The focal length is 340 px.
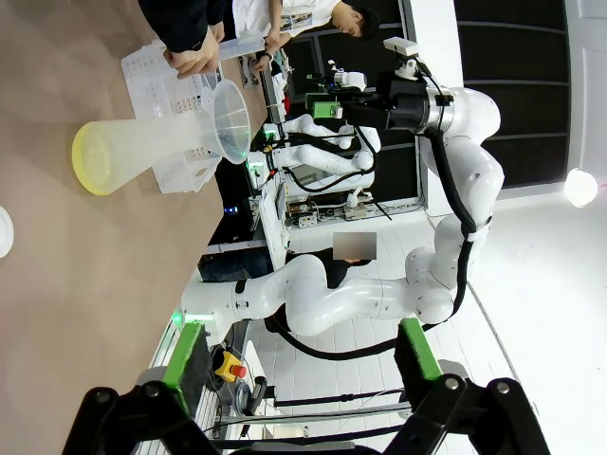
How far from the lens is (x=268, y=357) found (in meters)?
3.030

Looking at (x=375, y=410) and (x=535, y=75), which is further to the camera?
(x=535, y=75)

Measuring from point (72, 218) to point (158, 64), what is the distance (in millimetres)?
293

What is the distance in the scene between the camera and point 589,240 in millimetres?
3237

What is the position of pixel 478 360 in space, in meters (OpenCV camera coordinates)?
(1.475, 1.062, 2.487)

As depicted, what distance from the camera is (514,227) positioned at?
3834 millimetres

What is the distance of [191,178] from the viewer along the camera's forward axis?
59.2 cm

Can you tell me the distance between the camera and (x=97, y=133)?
36.8 cm

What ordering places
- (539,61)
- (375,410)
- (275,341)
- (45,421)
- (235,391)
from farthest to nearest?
(539,61) → (275,341) → (235,391) → (375,410) → (45,421)

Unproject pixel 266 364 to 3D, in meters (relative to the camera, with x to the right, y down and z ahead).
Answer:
(-0.330, 1.184, 2.955)

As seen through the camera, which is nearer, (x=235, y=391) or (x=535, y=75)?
(x=235, y=391)

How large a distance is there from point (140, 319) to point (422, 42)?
415.1cm

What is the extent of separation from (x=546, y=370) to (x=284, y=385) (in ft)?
7.347

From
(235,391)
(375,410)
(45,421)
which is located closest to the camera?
(45,421)

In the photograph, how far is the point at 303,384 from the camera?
2717mm

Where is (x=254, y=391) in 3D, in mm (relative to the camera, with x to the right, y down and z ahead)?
(-170, 559, 1130)

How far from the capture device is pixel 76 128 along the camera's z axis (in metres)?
0.372

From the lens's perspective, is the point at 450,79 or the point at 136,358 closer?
the point at 136,358

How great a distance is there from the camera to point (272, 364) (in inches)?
116.41

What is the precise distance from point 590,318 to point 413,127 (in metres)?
3.305

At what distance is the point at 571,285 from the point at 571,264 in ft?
1.195

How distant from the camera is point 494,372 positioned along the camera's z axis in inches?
91.92

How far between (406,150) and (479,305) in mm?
2425
